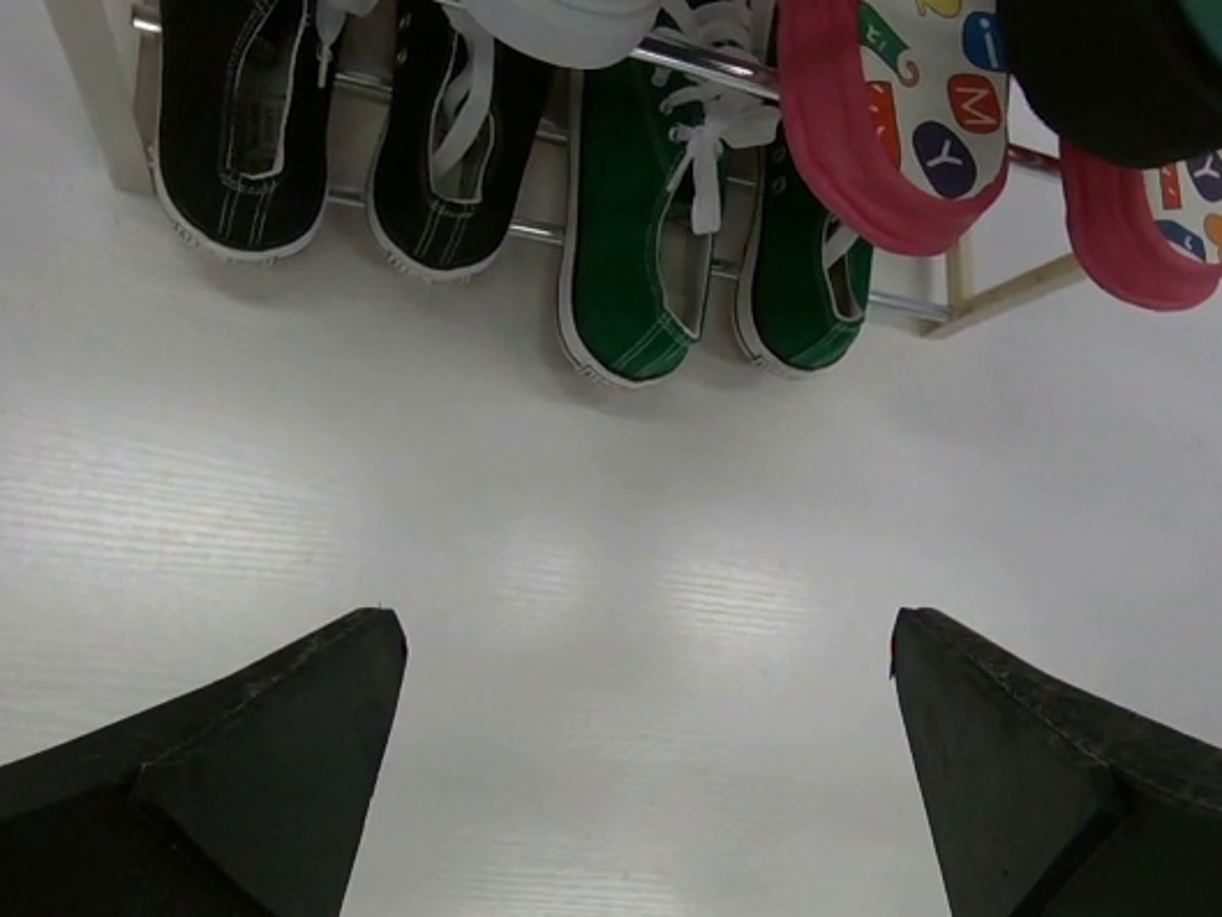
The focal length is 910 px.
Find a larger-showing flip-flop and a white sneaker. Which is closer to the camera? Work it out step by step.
Larger-showing flip-flop: at (888, 40), depth ≈ 29.6 cm
White sneaker: at (574, 15), depth ≈ 26.3 cm
Comparison: 26.3 < 29.6
Closer: white sneaker
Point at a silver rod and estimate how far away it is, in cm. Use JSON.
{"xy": [343, 195], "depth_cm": 42.8}
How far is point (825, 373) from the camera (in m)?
0.551
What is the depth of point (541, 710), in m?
0.458
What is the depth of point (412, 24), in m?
0.389
